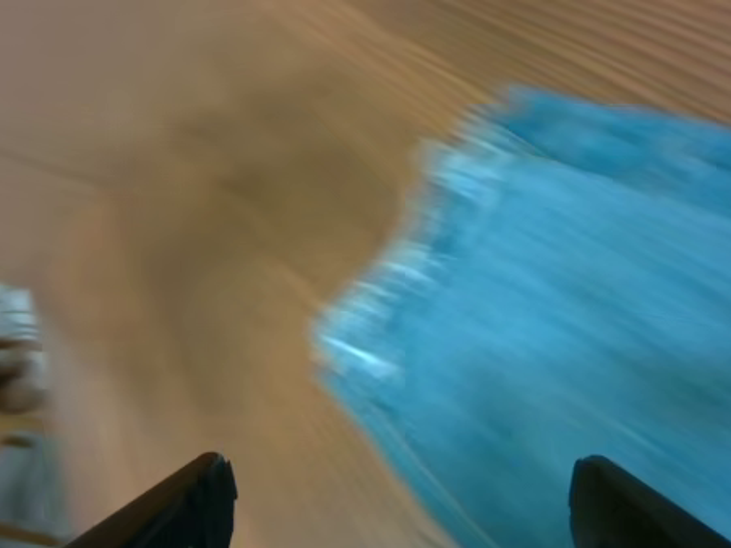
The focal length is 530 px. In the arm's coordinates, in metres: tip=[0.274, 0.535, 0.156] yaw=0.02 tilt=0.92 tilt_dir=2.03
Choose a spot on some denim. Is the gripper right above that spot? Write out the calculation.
Denim: at (637, 300)
Going straight down, the gripper lands at: (580, 491)
Gap right in the picture ~ 0.034 m
Gap up in the picture ~ 0.080 m
Picture right, in the arm's axes = (cos(yaw), sin(yaw)) = (cos(0.02), sin(0.02)) = (1.000, 0.020)
Picture up, in the arm's axes = (-sin(yaw), cos(yaw)) = (-0.020, 1.000)
Move = gap right * picture right + gap up * picture up = 0.034 * (1.000, 0.020) + 0.080 * (-0.020, 1.000) = (0.032, 0.081) m
New position = tip + move = (0.274, 0.535) + (0.032, 0.081) = (0.306, 0.616) m
Distance to move = sqrt(0.032**2 + 0.081**2) = 0.087 m
Lined up (within 0.02 m)? 0.087 >= 0.02, so no
